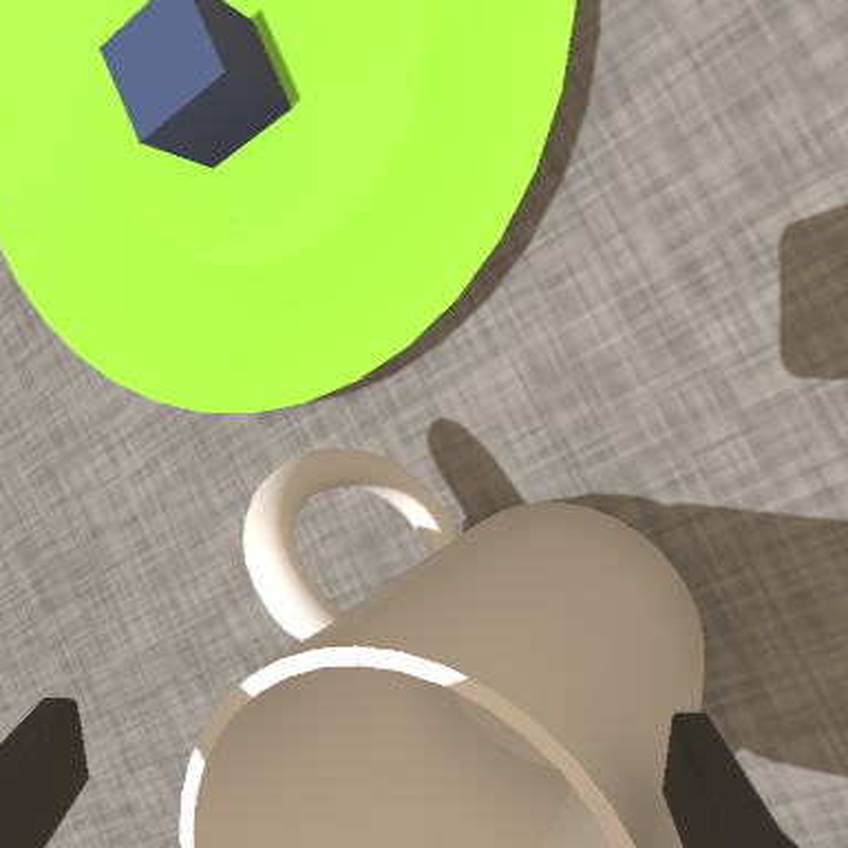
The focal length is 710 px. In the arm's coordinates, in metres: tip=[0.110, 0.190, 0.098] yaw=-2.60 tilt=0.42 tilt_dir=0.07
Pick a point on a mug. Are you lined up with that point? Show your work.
Mug: at (475, 626)
Spot straight below the gripper: (550, 553)
Offset right in the image ≈ 0.010 m, ignoring height (the point only appears left of the landing spot because of the viewpoint)
Offset up in the image ≈ 0.014 m, ignoring height (the point only appears below the landing spot because of the viewpoint)
Image right, in the arm's axes = (cos(yaw), sin(yaw)) = (cos(-2.60), sin(-2.60)) = (-0.857, -0.516)
Image up, in the arm's axes = (-sin(yaw), cos(yaw)) = (0.516, -0.857)
Move = offset right × image right + offset up × image up = 0.010 × (-0.857, -0.516) + 0.014 × (0.516, -0.857) = (-0.001, -0.017) m
New position = tip + move = (0.110, 0.190) + (-0.001, -0.017) = (0.109, 0.173) m
Distance to move = √((-0.001)² + (-0.017)²) = 0.017 m
Lined up (within 0.02 m)? 0.017 < 0.02, so yes
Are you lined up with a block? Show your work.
Block: at (195, 78)
Spot straight below the gripper: (550, 553)
Offset right in the image ≈ -0.102 m
Offset up in the image ≈ 0.136 m
Image right, in the arm's axes = (cos(yaw), sin(yaw)) = (cos(-2.60), sin(-2.60)) = (-0.857, -0.516)
Image up, in the arm's axes = (-sin(yaw), cos(yaw)) = (0.516, -0.857)
Move = offset right × image right + offset up × image up = -0.102 × (-0.857, -0.516) + 0.136 × (0.516, -0.857) = (0.158, -0.064) m
New position = tip + move = (0.110, 0.190) + (0.158, -0.064) = (0.268, 0.126) m
Distance to move = √(0.158² + (-0.064)²) = 0.170 m
Lined up (within 0.02 m)? 0.170 ≥ 0.02, so no
